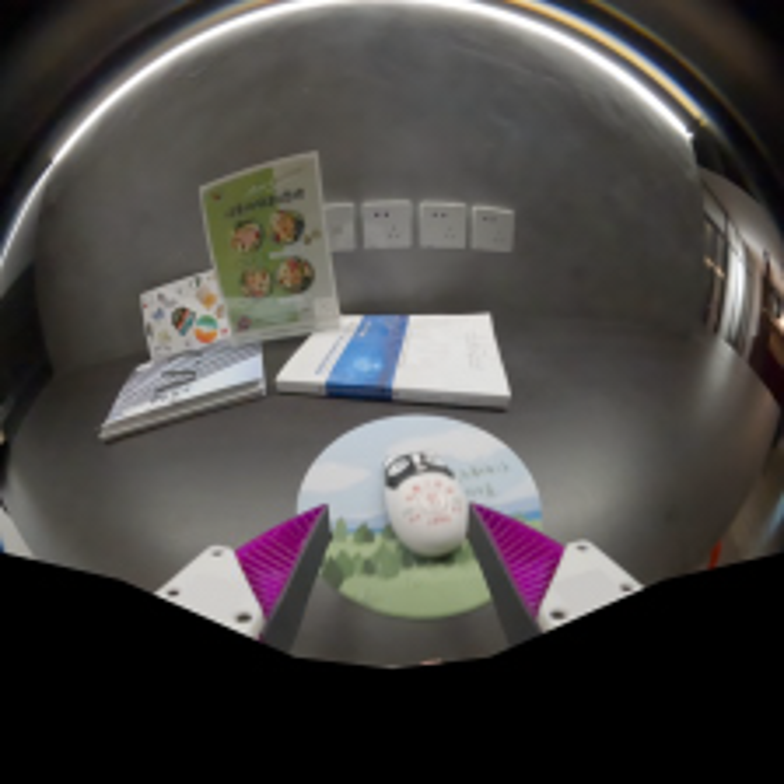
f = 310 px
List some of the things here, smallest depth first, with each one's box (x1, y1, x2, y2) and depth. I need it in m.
round mouse pad: [298, 416, 542, 620], 0.207 m
white computer mouse: [385, 452, 469, 556], 0.213 m
green menu sign: [200, 154, 340, 343], 0.425 m
white wall socket: [326, 203, 357, 252], 0.486 m
white wall socket: [360, 200, 413, 248], 0.498 m
white patterned card: [140, 270, 231, 360], 0.502 m
white wall socket: [420, 203, 466, 248], 0.509 m
white wall socket: [472, 206, 514, 252], 0.515 m

